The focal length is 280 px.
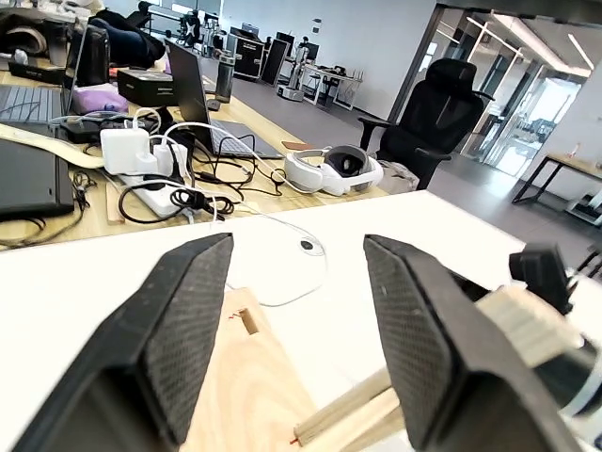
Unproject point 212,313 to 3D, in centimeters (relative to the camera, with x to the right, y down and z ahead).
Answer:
(-2.5, 2.3, 8.2)

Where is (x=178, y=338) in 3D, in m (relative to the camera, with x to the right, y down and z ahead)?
(-0.026, 0.023, 0.062)

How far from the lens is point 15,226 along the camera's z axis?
15.50 inches

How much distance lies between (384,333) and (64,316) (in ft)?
1.18

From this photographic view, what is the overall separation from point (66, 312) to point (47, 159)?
13.81 inches

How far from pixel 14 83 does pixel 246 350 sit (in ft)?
3.38

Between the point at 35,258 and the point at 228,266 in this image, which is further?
the point at 35,258

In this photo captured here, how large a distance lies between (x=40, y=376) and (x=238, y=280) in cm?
22.3

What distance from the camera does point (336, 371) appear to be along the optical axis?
33.1cm

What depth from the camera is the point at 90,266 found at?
36.5cm

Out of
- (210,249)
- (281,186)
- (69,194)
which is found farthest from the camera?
(281,186)

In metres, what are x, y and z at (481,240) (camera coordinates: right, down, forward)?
(0.492, 0.020, 0.772)

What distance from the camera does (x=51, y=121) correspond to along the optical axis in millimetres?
632

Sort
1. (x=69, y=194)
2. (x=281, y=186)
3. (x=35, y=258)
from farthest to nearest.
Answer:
(x=281, y=186)
(x=69, y=194)
(x=35, y=258)

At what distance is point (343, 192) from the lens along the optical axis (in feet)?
2.60

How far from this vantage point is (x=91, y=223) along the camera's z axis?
0.44 meters

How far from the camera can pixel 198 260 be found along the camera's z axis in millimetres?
73

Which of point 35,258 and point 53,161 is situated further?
point 53,161

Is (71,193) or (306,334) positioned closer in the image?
(306,334)

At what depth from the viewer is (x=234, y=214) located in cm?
55.3

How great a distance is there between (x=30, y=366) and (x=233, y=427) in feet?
0.64

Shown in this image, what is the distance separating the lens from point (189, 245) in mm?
80

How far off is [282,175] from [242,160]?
0.12 metres
